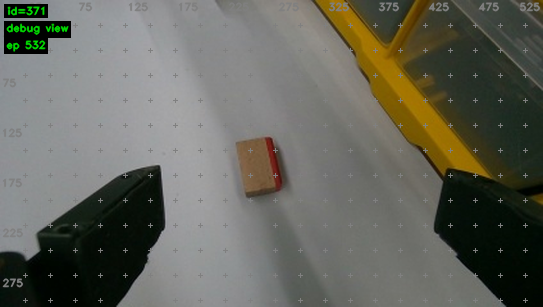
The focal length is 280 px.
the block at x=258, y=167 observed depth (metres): 0.18
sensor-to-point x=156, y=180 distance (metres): 0.08
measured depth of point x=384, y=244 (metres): 0.18
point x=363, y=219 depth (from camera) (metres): 0.18
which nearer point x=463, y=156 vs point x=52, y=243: point x=52, y=243
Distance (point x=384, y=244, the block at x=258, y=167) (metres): 0.09
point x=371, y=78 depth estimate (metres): 0.21
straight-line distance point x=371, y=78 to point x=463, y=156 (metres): 0.08
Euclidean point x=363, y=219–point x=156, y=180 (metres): 0.14
